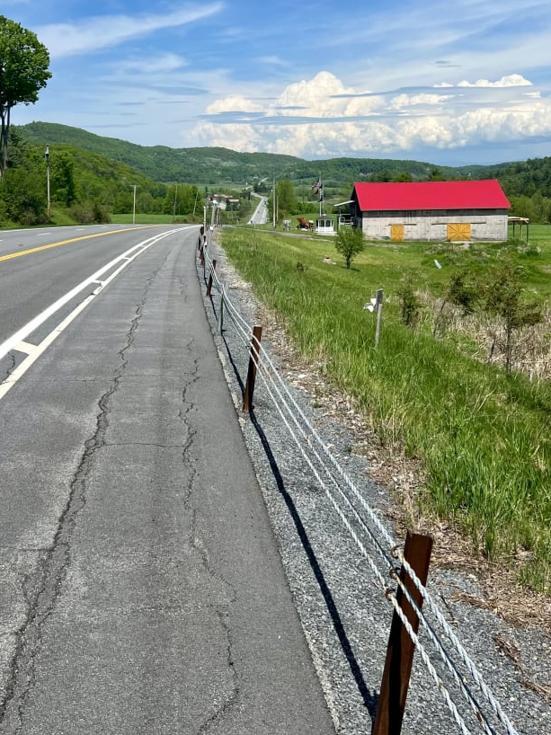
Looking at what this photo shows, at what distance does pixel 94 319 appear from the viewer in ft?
44.9

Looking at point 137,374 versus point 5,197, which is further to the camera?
point 5,197

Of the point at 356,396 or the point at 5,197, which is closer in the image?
the point at 356,396

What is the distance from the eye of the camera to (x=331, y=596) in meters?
4.44

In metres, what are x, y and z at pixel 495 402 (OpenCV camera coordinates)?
(3.01, 0.47, 10.30)

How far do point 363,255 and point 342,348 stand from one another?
57487mm

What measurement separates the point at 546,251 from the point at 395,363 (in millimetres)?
63281

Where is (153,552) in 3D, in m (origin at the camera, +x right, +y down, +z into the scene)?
(-0.80, 1.21, 4.91)

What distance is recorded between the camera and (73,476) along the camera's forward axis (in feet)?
20.2

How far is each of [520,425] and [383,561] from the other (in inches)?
173

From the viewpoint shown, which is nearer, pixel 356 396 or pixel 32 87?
pixel 356 396

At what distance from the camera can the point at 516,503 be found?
5.62m

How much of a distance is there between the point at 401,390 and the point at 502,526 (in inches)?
145

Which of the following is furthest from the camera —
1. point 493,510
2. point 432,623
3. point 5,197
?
point 5,197

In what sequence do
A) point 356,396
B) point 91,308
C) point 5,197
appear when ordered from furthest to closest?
point 5,197 > point 91,308 > point 356,396

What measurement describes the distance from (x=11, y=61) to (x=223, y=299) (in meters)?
59.2

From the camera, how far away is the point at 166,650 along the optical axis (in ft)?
12.6

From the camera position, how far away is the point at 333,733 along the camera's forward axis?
10.8 ft

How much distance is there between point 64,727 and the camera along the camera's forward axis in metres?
3.23

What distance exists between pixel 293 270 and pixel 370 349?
748 inches

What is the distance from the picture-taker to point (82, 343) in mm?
11484

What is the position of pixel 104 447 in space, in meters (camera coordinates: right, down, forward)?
(-1.57, 0.74, 6.88)

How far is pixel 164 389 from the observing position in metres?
9.09
